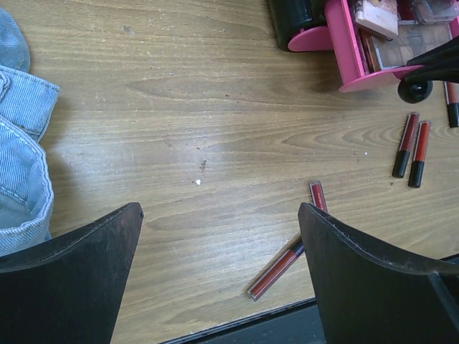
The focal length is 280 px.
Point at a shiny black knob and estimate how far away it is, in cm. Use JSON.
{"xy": [412, 92], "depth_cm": 28.0}
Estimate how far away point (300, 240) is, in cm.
31.6
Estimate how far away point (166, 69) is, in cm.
28.6
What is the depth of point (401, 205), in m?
0.390
